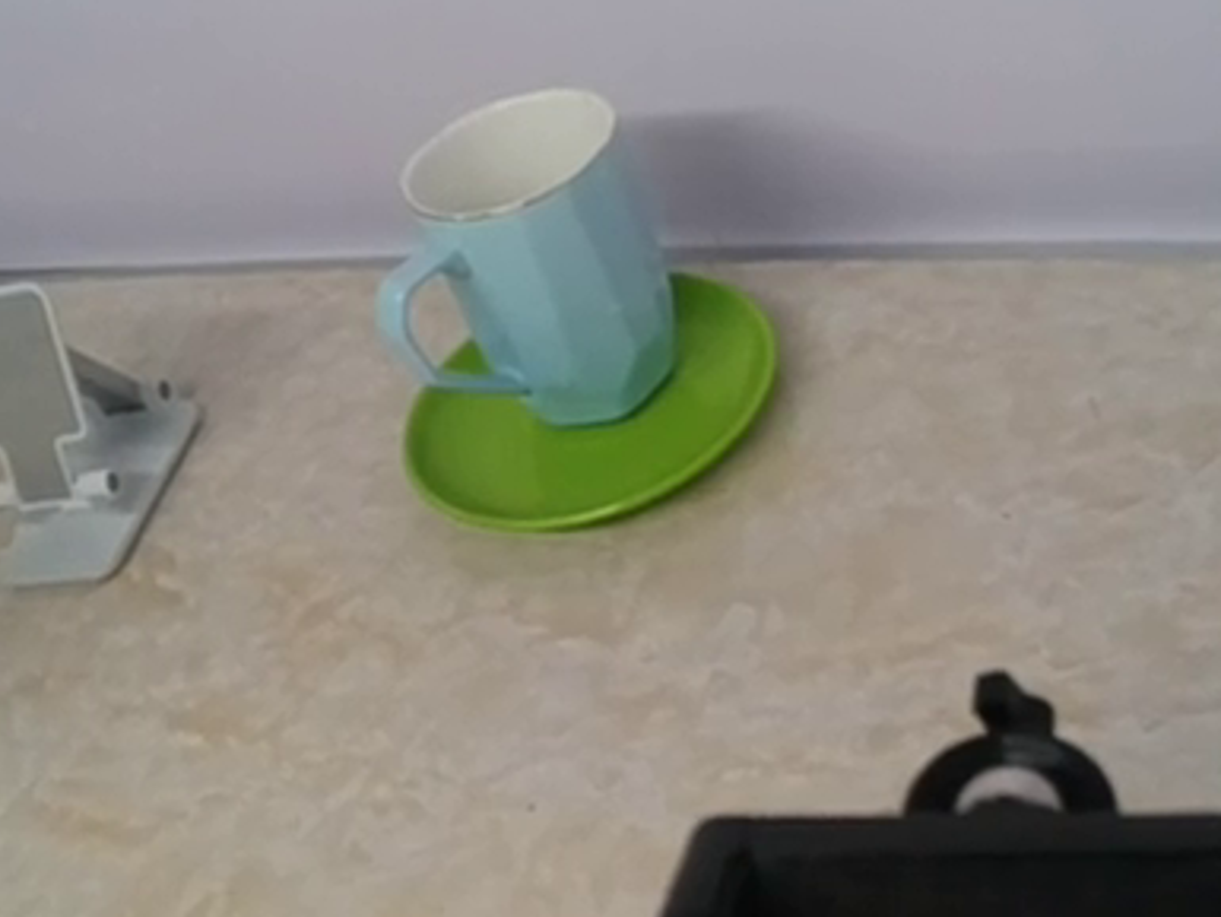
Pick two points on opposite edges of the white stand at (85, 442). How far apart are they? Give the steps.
True size ≈ 11.7 cm
Edges: (43, 293), (120, 565)
Size in the image = √((120 − 43)² + (565 − 293)²) = 283 px
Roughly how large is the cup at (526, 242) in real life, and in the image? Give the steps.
True size ≈ 11.5 cm
Edges: (526, 96), (526, 401)
Size in the image = 401 − 96 = 305 px
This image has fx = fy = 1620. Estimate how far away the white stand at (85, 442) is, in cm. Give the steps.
Distance from the camera = focal length × true size ÷ size in the image = 1620 × 11.7 ÷ 283 = 67.0 cm
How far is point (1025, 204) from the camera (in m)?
0.652
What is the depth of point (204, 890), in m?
0.516
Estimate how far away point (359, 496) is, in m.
0.647
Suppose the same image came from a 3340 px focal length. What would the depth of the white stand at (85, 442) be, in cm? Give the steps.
Distance from the camera = focal length × true size ÷ size in the image = 3340 × 11.7 ÷ 283 = 138.1 cm
